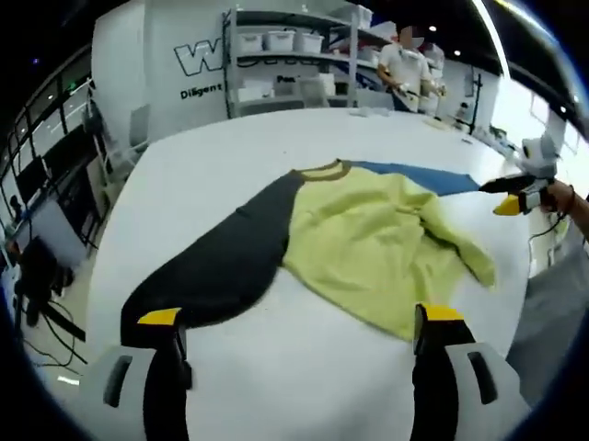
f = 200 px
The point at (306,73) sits 89.3 inches from the camera.
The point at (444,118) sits 52.5 inches from the camera.
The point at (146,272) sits 8.0 inches from the camera.
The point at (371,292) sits 7.6 inches from the camera.
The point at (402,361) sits 5.2 inches from the camera.
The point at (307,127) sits 26.3 inches from the camera.
